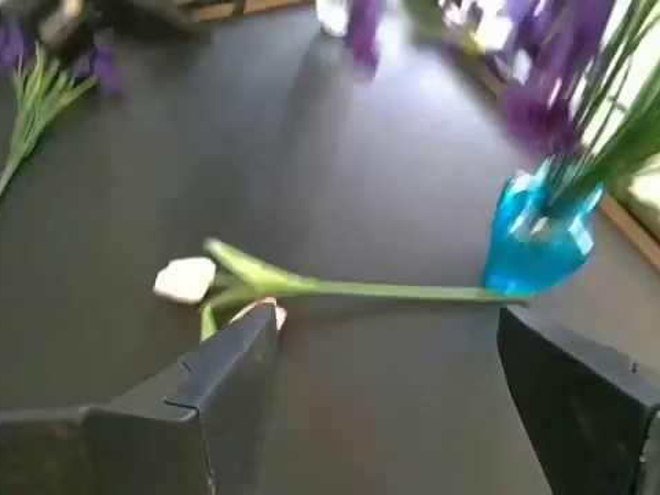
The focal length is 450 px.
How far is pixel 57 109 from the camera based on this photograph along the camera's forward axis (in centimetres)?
51.0

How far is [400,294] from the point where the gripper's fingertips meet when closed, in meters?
0.299

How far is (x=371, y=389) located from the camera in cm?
35.9

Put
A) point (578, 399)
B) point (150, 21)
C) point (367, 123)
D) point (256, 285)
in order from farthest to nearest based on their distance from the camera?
1. point (150, 21)
2. point (367, 123)
3. point (256, 285)
4. point (578, 399)

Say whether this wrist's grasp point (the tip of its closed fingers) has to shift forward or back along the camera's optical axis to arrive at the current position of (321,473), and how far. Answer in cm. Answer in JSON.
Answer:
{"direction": "forward", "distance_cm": 21.9}

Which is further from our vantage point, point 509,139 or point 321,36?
point 321,36

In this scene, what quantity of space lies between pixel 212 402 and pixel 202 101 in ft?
1.738

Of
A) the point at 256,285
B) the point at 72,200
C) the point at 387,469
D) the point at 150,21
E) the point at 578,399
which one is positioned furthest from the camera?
the point at 150,21

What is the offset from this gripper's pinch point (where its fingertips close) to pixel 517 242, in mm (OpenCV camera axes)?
(127, -22, 228)

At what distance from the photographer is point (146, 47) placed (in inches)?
23.32

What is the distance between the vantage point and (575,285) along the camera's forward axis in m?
0.407

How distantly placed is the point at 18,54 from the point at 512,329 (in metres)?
0.628

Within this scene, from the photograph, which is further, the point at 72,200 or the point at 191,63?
the point at 191,63

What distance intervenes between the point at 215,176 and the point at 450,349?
29.3cm

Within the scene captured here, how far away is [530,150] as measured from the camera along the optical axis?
0.499 meters

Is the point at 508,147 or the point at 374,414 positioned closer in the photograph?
the point at 374,414

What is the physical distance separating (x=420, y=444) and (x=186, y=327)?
214mm

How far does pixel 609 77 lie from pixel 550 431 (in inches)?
8.58

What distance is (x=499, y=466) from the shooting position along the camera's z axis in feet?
1.073

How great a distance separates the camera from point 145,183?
47.2 cm

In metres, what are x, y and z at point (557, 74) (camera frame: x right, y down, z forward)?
(0.121, -0.092, 0.228)

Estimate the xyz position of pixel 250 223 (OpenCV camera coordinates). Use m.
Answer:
(-0.076, -0.024, 0.445)

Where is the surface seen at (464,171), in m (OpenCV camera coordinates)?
(0.148, -0.084, 0.482)

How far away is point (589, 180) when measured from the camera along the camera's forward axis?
269mm

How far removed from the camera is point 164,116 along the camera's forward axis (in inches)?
20.65

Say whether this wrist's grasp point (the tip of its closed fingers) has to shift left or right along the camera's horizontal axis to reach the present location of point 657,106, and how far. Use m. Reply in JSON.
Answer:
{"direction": "right", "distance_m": 0.151}
